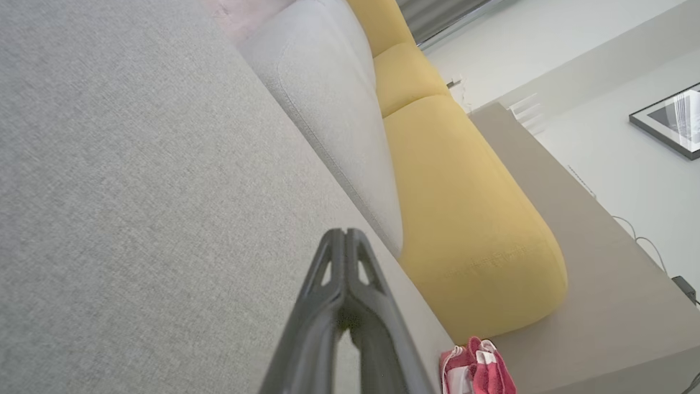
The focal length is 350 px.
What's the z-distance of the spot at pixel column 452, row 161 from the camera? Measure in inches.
46.8 in
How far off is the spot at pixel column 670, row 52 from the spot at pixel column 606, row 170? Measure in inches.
35.1 in
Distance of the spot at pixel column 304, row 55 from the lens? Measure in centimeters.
79.6 cm
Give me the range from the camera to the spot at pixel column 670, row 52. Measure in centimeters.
184.0 cm
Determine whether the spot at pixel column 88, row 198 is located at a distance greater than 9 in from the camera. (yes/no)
No
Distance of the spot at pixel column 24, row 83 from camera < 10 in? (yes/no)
Yes
